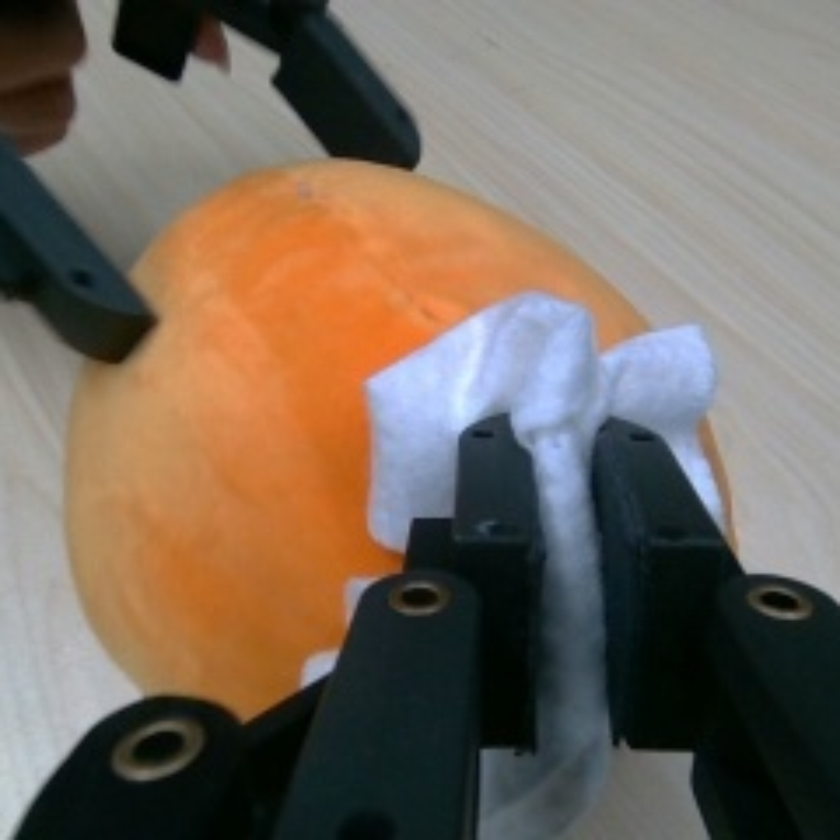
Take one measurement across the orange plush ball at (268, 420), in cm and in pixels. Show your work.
Real size: about 9.6 cm
Edge pixels: (86, 609), (478, 204)
Apparent size = sqrt((478 - 86)^2 + (609 - 204)^2) = 564 px
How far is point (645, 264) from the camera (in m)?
0.286
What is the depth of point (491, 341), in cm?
9.9
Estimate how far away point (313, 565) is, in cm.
9.7
